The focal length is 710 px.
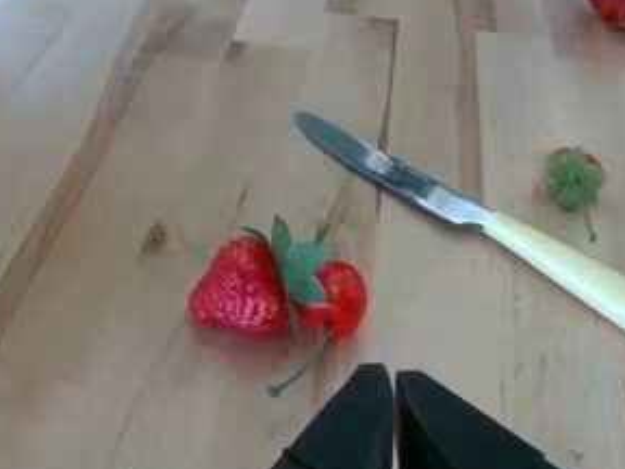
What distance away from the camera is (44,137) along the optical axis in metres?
0.311

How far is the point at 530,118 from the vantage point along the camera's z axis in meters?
0.342

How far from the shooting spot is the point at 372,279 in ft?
0.854

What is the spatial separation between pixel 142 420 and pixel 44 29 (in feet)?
0.818

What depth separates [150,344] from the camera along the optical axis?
0.765 ft

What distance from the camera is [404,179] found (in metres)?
0.296

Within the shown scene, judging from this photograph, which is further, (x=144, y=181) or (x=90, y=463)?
(x=144, y=181)

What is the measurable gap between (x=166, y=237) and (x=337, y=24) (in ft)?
0.615

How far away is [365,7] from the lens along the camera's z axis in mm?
415

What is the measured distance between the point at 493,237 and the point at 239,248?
106mm

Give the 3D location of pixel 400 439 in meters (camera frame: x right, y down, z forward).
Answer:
(0.011, 0.026, 0.089)

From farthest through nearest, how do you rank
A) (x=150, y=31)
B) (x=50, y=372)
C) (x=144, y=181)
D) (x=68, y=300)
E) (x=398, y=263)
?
(x=150, y=31), (x=144, y=181), (x=398, y=263), (x=68, y=300), (x=50, y=372)

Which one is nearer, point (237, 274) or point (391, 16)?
point (237, 274)

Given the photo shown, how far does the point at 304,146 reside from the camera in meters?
0.316

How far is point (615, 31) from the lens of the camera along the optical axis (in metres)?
0.413

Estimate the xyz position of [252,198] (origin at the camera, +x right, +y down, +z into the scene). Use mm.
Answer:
(-24, -14, 289)

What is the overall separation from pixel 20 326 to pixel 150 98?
140 mm

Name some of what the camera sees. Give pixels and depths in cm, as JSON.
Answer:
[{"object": "strawberry", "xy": [239, 287], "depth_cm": 22.5}]
